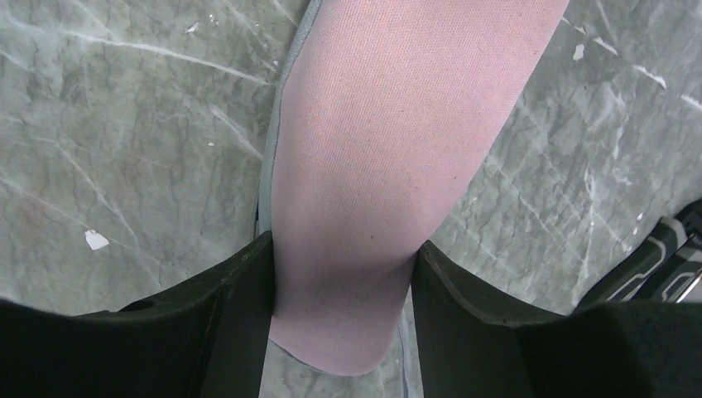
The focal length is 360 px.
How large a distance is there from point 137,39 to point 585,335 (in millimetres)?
163

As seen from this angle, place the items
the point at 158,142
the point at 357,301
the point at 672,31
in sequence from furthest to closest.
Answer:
the point at 672,31, the point at 158,142, the point at 357,301

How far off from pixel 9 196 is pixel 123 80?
0.069 meters

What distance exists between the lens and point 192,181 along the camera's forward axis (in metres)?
0.160

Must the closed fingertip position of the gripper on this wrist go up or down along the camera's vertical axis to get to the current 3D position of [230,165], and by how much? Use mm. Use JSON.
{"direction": "up", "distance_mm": 33}

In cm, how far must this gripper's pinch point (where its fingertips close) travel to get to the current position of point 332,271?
2.6

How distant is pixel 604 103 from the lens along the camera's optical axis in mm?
189

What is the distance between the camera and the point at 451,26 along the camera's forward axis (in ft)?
0.324

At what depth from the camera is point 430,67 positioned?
0.102 m

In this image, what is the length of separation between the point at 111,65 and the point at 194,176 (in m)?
0.052

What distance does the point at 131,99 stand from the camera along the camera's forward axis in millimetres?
142

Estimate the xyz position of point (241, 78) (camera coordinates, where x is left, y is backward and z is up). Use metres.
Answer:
(0.048, -0.148, 0.049)

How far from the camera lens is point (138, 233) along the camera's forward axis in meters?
0.163

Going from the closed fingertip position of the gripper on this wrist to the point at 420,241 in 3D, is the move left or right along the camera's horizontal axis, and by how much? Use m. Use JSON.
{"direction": "right", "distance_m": 0.027}

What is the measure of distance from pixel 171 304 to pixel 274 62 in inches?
4.18

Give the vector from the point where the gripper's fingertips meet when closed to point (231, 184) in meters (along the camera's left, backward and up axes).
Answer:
(0.052, -0.015, 0.024)

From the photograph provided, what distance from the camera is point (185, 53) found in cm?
14.0

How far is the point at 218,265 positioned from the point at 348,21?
3.13 inches

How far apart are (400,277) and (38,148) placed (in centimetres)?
15.1

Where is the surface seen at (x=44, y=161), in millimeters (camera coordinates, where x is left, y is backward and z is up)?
(127, -144, 15)

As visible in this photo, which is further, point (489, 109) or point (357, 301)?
point (357, 301)

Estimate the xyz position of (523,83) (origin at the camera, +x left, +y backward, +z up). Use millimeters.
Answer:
(-50, -107, 34)

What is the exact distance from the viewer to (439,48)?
0.330 feet

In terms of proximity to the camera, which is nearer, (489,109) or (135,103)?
(489,109)

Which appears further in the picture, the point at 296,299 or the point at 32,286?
the point at 32,286

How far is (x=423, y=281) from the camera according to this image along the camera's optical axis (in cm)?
11.3

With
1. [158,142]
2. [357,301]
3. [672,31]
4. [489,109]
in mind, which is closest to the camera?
[489,109]
